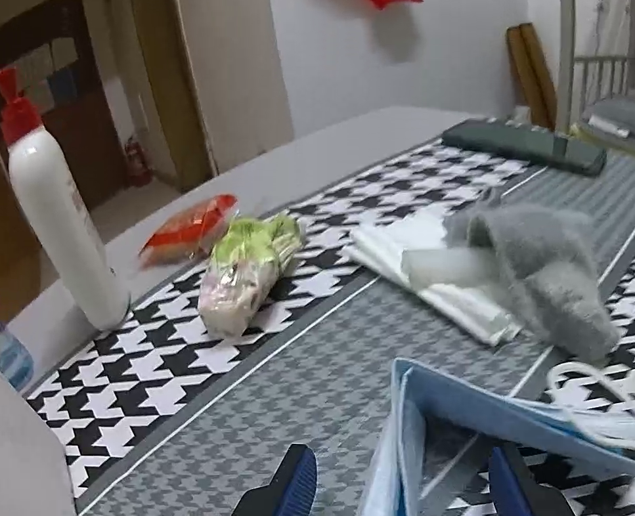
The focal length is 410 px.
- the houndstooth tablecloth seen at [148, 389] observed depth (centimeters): 20.3
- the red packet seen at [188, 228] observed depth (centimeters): 30.4
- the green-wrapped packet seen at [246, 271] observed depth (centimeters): 21.7
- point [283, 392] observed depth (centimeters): 17.9
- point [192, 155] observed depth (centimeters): 265.8
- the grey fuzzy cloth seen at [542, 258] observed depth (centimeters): 18.2
